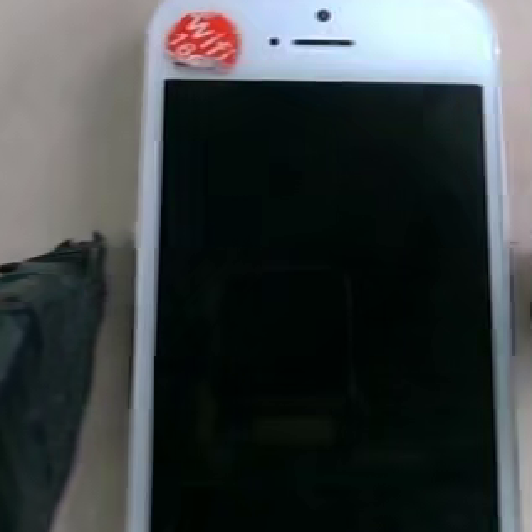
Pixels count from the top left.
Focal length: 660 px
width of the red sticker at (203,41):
0.4 in
